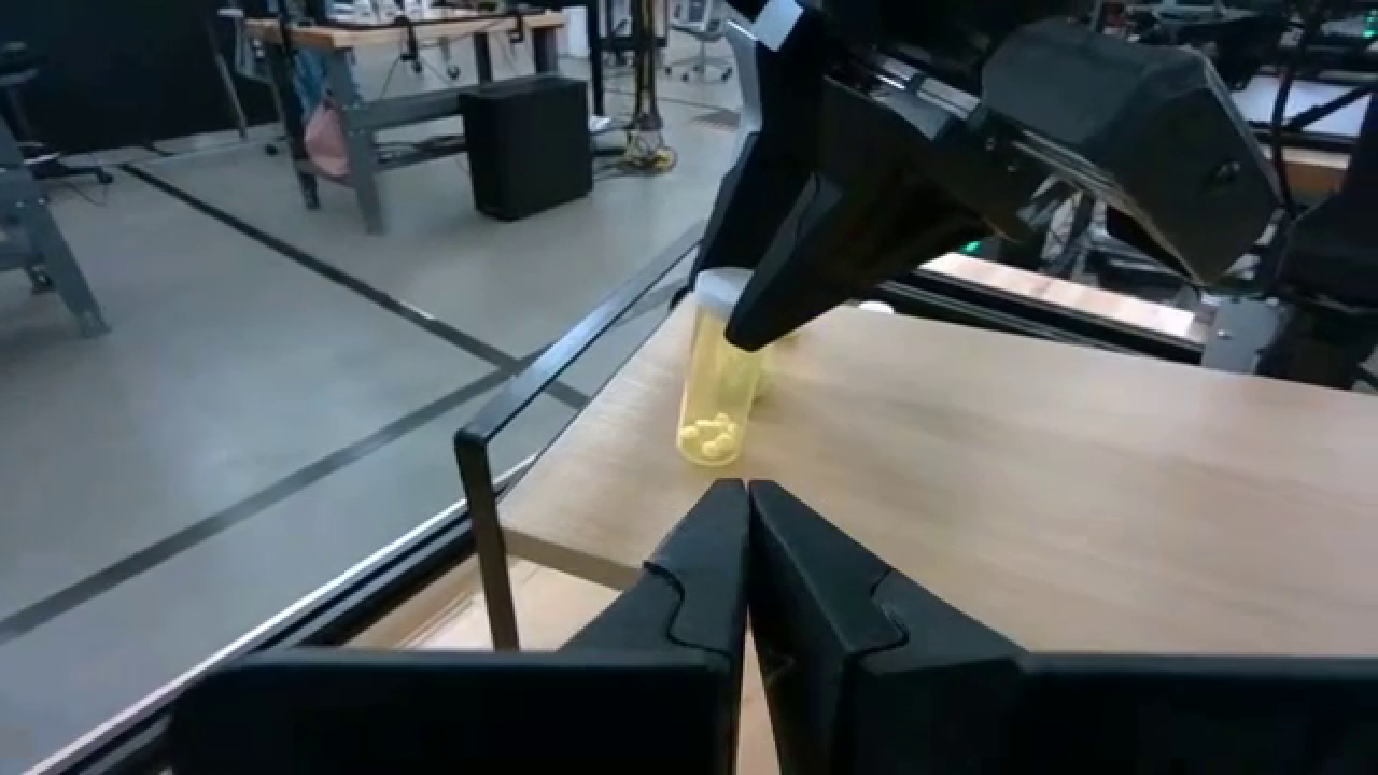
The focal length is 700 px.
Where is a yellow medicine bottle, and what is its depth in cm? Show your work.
Pixel: (722, 403)
Edges: (712, 465), (736, 268)
Size in pixels = sqrt((736 - 712)^2 + (465 - 268)^2) = 198 px
True size: about 6.6 cm
Distance = focal length * true size / size in pixels = 700 * 6.6 / 198 = 23.3 cm
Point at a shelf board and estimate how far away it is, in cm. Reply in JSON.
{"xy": [1077, 474], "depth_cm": 23.5}
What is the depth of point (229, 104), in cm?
404.4
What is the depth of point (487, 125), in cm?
312.2
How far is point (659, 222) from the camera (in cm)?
333.2
